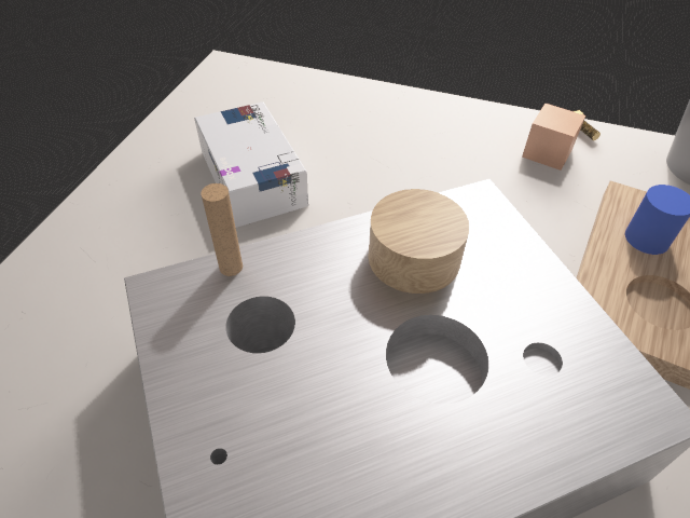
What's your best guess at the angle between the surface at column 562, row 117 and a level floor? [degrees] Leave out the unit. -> 0
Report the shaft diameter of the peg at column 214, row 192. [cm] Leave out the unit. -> 1.2
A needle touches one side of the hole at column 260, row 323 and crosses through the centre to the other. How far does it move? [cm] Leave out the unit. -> 3.2
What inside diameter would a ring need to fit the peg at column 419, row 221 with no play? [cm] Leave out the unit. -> 4.7
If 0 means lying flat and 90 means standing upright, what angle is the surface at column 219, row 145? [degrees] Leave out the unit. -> 0
